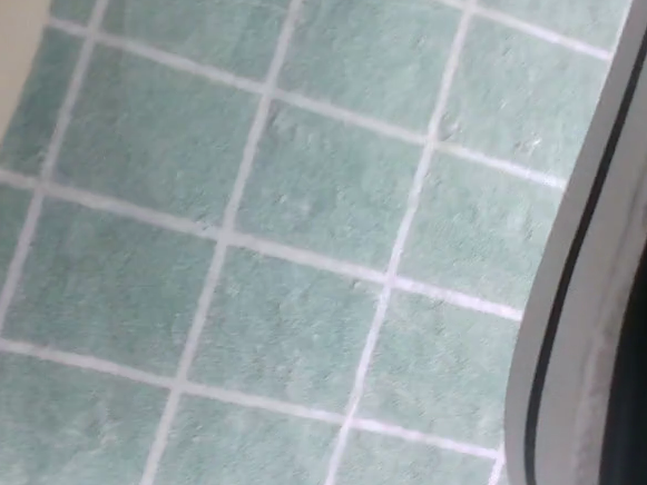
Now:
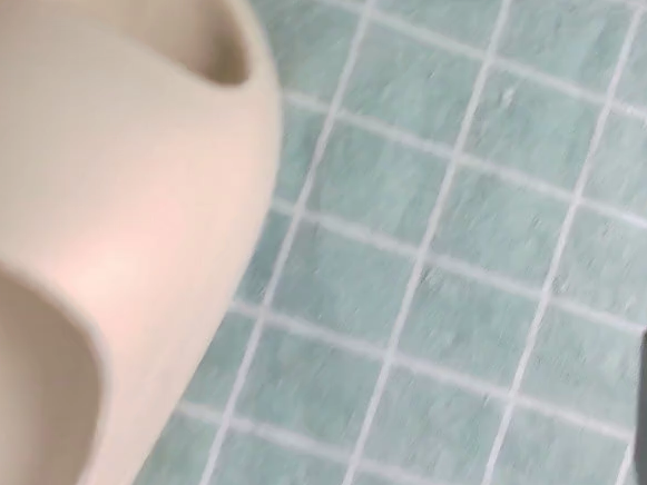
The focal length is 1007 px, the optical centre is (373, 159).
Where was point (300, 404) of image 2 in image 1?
[100, 309]
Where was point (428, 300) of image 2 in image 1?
[277, 155]
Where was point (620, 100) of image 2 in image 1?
out of view
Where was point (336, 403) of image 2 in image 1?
[154, 304]
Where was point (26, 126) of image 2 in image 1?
out of view
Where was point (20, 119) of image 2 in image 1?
out of view
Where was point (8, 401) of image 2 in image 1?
out of view
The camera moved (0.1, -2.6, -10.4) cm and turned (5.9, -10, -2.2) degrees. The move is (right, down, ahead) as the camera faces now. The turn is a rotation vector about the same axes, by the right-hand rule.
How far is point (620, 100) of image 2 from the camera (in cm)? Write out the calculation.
Same point in image 1: out of view, so can't triangulate
Depth ≈ 37.7 cm
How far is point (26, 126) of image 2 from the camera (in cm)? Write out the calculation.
Same point in image 1: out of view, so can't triangulate
Depth ≈ 28.3 cm
